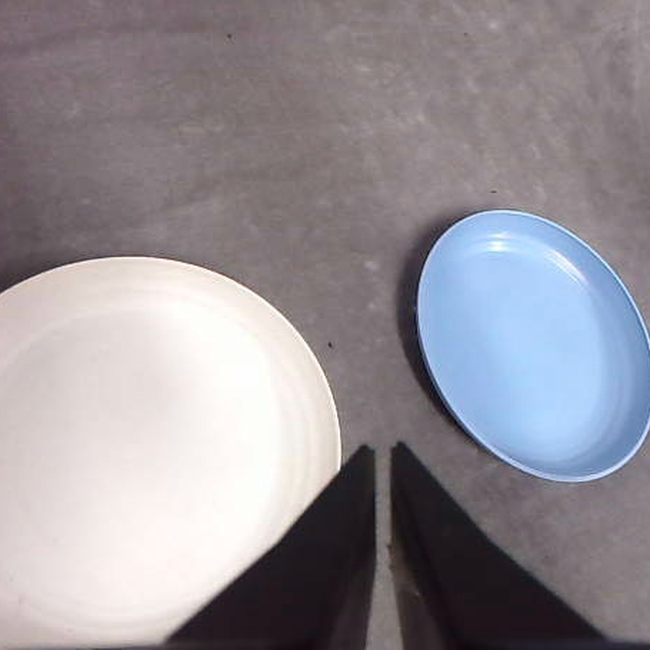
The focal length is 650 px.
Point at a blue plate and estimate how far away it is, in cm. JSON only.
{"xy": [536, 343], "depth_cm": 47.4}
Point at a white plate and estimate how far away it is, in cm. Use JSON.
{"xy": [130, 420], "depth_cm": 34.4}
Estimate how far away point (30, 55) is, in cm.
40.3
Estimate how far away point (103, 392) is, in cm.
34.3
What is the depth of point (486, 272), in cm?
48.0
